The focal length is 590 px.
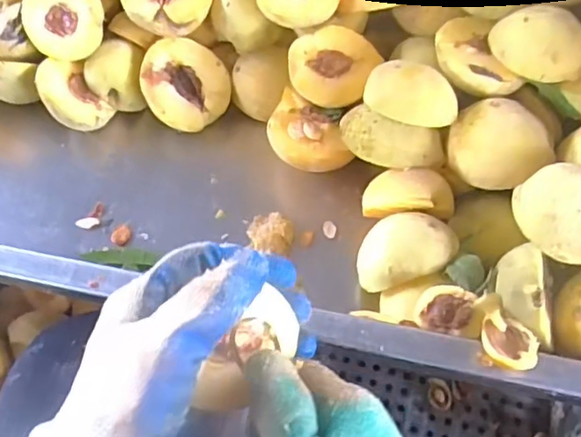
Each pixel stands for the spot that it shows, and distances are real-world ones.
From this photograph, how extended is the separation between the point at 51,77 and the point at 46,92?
15 mm

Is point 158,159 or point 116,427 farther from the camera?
point 158,159

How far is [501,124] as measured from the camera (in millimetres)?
379

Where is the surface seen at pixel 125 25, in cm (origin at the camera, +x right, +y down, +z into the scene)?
(-13.9, -16.3, 50.2)

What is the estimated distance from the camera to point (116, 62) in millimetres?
493

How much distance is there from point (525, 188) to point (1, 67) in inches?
16.31

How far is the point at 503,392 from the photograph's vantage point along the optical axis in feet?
1.096

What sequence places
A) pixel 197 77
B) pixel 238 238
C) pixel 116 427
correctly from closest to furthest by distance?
1. pixel 116 427
2. pixel 238 238
3. pixel 197 77

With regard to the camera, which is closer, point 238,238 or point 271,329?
point 271,329

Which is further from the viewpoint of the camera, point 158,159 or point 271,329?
point 158,159

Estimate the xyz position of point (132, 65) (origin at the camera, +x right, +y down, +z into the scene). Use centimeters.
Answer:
(-13.1, -12.7, 49.3)

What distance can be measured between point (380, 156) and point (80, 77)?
0.265m

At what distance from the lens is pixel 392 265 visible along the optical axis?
1.200 ft

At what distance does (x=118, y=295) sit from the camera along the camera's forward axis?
272 millimetres

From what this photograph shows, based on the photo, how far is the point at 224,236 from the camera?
17.35 inches

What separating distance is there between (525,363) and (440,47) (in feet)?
0.720

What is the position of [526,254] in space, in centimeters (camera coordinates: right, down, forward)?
(14.0, 2.1, 35.1)

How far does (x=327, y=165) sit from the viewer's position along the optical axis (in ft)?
1.436

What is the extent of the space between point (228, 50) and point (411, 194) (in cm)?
21.7

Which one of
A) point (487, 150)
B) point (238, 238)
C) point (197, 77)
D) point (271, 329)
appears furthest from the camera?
point (197, 77)

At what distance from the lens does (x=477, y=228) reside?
0.411m

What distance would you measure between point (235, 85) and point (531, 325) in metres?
0.296

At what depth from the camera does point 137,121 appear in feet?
1.728
